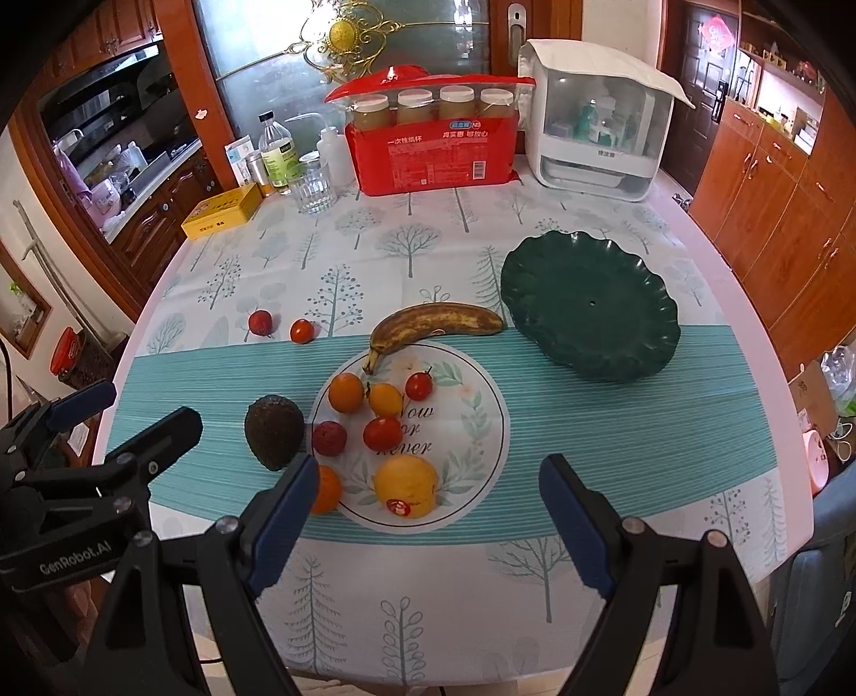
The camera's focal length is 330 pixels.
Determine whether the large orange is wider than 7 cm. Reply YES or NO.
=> NO
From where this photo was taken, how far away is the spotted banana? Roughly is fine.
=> 35 cm
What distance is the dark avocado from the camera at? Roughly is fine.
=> 27 cm
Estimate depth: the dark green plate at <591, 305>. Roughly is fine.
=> 37 cm
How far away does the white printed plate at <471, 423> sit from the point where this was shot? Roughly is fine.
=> 31 cm
